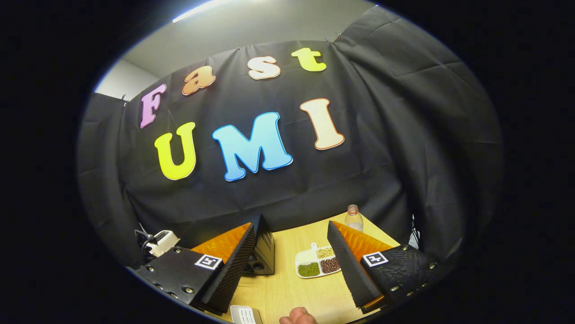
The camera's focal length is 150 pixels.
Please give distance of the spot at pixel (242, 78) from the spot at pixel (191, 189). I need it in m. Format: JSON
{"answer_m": 0.697}
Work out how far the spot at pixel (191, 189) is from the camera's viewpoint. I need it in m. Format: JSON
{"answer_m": 0.596}
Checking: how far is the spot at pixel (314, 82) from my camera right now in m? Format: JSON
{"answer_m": 0.622}
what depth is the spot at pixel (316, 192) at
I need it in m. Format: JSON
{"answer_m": 0.636}
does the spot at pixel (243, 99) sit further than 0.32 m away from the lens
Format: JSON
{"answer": true}
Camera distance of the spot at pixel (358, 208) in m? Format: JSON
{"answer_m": 0.641}
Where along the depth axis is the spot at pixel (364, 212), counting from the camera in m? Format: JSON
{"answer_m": 0.620}
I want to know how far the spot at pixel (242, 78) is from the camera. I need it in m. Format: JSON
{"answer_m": 0.590}
